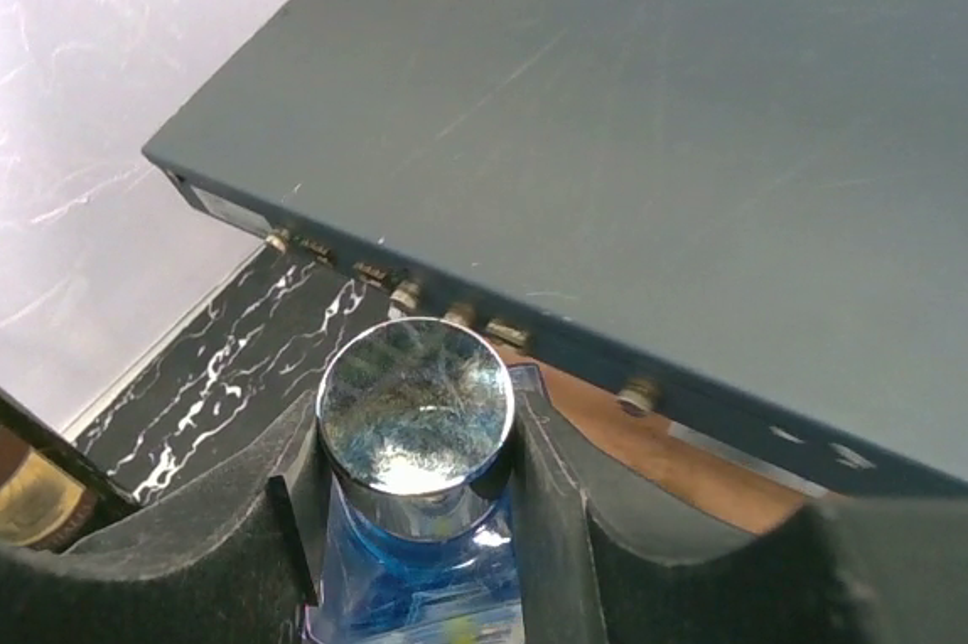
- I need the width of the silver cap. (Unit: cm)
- ~3.1cm
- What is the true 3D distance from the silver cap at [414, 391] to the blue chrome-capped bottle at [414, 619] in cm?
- ~5.0cm
